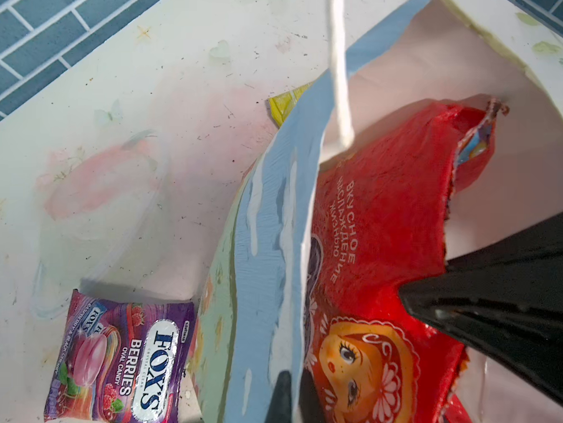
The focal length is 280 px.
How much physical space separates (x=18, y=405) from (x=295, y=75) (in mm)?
547

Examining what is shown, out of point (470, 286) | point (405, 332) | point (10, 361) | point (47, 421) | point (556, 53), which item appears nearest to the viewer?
point (470, 286)

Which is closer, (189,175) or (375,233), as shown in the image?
(375,233)

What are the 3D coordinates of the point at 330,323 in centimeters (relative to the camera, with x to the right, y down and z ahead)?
(2.7, 5.8, 15.1)

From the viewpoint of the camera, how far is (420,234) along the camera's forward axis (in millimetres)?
110

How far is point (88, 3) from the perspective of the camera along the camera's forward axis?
0.460 meters

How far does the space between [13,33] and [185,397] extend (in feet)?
1.725

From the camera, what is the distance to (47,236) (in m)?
0.404

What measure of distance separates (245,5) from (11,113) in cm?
40.5

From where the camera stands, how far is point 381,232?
5.05 inches

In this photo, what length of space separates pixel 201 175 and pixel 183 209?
0.169ft

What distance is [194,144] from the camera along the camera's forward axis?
0.424 m

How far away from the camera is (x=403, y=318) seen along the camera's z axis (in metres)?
0.120

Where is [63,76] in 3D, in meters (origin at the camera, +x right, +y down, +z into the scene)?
(-0.351, -0.204, 0.476)

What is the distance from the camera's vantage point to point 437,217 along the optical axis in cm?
10.5

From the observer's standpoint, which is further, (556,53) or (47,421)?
(556,53)

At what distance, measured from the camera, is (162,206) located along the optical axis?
401mm

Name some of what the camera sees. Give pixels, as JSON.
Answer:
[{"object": "white cord handle", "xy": [338, 54]}]
